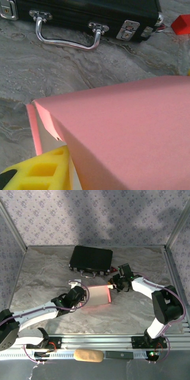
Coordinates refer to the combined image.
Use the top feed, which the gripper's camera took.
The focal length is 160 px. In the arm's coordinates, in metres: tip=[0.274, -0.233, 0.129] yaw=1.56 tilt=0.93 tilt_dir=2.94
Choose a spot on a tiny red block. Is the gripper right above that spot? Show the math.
Tiny red block: pixel (189, 23)
Where the gripper would land: (63, 163)
Error right in the image: about 0.241 m
Error up in the image: about 0.268 m
Image right, in the arm's axes = (cos(yaw), sin(yaw)) = (cos(1.56), sin(1.56)) = (0.011, 1.000)
Image up, in the arm's axes = (-sin(yaw), cos(yaw)) = (-1.000, 0.011)
Move = error right * image right + error up * image up = 0.241 * (0.011, 1.000) + 0.268 * (-1.000, 0.011) = (-0.265, 0.244) m
Target = tip + move = (0.274, -0.233) + (-0.265, 0.244) = (0.009, 0.011) m
Distance to move = sqrt((-0.265)^2 + 0.244^2) = 0.360 m
Lined up (within 0.02 m)? 0.360 >= 0.02, so no
